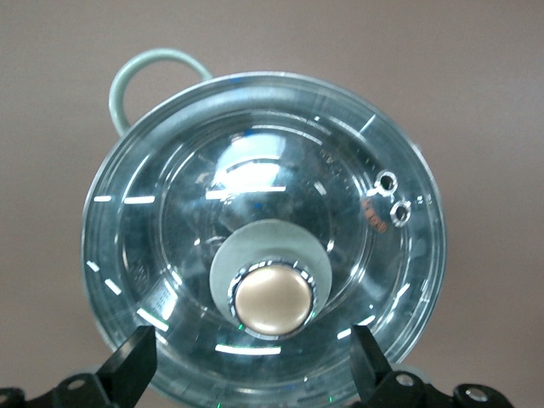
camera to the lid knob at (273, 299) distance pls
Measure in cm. 16.4 centimeters
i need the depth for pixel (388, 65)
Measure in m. 0.334 meters
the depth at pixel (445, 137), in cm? 35.0 centimeters
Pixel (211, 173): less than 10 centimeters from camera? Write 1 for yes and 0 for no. 0
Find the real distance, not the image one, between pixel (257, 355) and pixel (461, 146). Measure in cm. 29.8 centimeters
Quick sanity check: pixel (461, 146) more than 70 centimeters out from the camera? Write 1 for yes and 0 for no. 0
